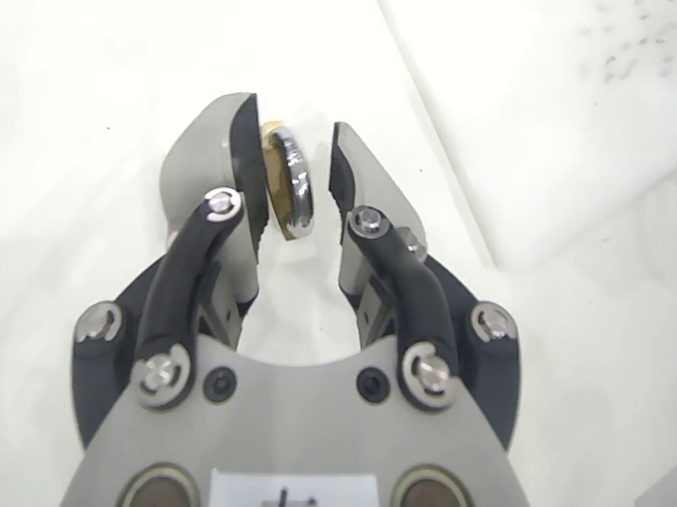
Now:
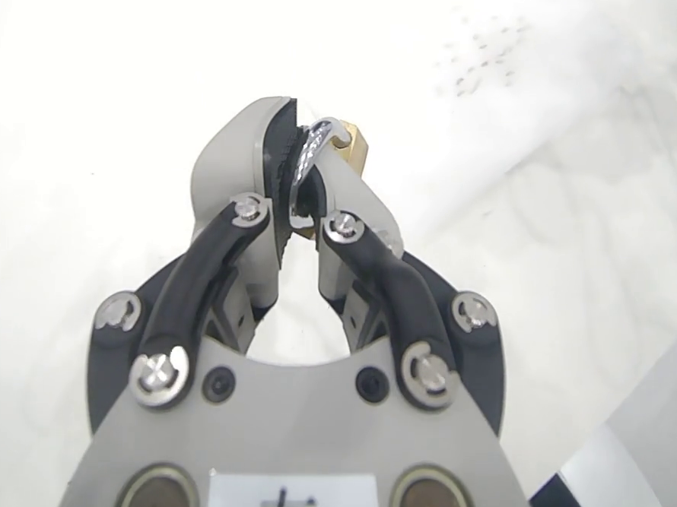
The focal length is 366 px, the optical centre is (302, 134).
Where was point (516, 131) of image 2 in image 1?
[662, 137]
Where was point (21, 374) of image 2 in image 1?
[9, 379]
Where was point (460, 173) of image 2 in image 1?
[589, 185]
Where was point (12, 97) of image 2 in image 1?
[0, 2]
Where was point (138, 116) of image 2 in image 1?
[176, 51]
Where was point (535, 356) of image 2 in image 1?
[619, 407]
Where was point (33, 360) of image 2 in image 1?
[24, 364]
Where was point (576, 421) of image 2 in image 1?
[638, 474]
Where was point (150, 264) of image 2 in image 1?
hidden
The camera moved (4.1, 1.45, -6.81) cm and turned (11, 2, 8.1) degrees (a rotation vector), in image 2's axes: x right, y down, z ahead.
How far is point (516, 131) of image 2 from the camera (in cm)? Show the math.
Match in image 1: (662, 137)
Lens distortion: too large to triangulate
Depth ≈ 27.5 cm
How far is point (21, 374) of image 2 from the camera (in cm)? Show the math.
Match in image 1: (9, 379)
Lens distortion: too large to triangulate
Depth ≈ 18.0 cm
